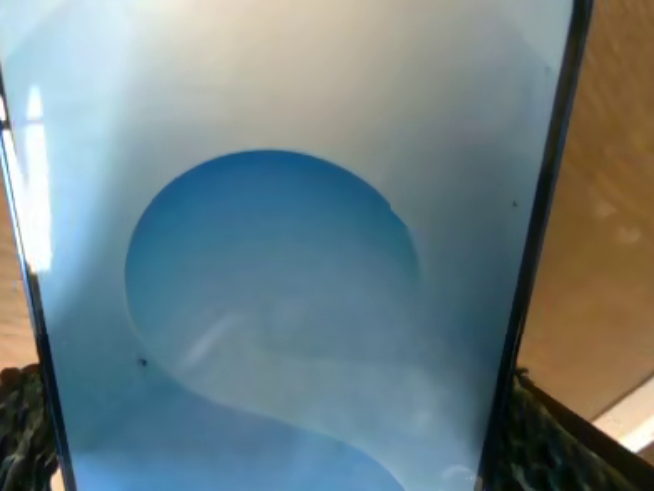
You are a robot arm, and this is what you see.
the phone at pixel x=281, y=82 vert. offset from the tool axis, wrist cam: up 5.5 centimeters
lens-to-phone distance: 7.2 centimeters
